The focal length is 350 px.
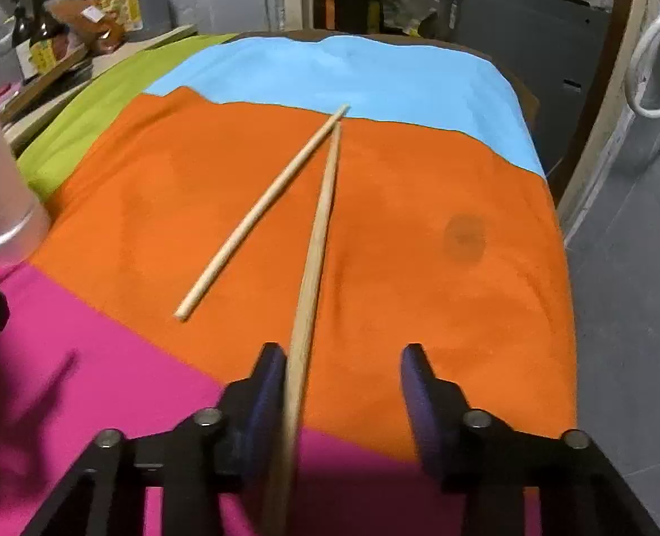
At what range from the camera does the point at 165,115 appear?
24.2 cm

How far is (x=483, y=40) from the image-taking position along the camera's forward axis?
75.0 centimetres

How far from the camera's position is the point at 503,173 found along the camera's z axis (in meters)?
0.19

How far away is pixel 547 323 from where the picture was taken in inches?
5.15

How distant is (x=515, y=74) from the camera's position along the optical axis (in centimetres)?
80.0

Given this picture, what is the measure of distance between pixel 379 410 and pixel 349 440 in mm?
15

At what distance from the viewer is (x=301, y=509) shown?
8.9 cm

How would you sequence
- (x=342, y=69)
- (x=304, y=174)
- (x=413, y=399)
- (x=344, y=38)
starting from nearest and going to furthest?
(x=413, y=399), (x=304, y=174), (x=342, y=69), (x=344, y=38)

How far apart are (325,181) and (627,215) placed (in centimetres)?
81.9

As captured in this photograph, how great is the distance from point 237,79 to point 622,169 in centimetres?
80.9

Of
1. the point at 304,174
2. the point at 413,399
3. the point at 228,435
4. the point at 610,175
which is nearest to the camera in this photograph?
the point at 228,435

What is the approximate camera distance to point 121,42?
1.775ft

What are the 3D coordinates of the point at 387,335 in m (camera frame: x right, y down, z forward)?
(0.022, 0.026, 0.130)

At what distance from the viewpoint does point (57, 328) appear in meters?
0.13

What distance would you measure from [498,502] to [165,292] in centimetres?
14.7

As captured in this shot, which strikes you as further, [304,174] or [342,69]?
[342,69]

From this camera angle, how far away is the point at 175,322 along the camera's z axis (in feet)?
0.44

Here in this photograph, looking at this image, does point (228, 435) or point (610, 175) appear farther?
point (610, 175)

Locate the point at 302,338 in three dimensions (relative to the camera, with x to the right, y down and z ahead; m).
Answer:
(-0.010, 0.027, 0.128)

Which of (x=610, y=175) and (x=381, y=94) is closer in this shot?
(x=381, y=94)

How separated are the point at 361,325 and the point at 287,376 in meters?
0.04

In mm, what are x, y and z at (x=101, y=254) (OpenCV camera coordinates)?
(-126, -7, 160)

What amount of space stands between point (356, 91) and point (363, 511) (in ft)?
0.89
